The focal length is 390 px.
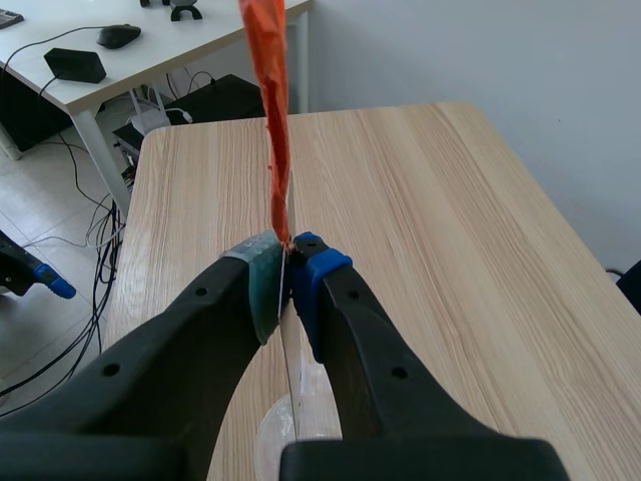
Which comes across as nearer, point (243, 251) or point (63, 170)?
point (243, 251)

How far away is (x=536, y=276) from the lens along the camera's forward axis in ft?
1.61

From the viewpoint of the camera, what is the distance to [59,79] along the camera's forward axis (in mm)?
843

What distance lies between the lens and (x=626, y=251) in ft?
3.14

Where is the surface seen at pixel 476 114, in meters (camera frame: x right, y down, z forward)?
(0.282, -0.234, 0.737)

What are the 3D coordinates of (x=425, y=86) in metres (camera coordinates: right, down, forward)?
(0.296, -0.458, 1.176)

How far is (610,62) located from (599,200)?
0.32 meters

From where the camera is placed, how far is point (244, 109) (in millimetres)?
1324

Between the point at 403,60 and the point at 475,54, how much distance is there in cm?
25.1

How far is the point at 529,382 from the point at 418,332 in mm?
122

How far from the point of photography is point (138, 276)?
1.577 ft

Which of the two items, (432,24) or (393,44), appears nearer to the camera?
(432,24)

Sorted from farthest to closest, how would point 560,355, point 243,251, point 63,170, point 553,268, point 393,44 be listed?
point 63,170, point 393,44, point 553,268, point 560,355, point 243,251

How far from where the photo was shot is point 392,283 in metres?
0.48

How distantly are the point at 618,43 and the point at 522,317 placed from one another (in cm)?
66.7

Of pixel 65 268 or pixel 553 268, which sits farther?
pixel 65 268

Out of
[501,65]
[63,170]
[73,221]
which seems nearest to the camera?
[501,65]

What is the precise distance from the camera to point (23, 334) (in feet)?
4.23

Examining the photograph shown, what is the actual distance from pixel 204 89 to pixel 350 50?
0.54 meters

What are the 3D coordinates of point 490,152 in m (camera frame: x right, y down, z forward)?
(0.276, -0.145, 0.658)

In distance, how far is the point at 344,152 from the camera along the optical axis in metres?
0.66

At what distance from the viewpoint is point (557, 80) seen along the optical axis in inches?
34.75

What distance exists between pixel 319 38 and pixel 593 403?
140.3cm
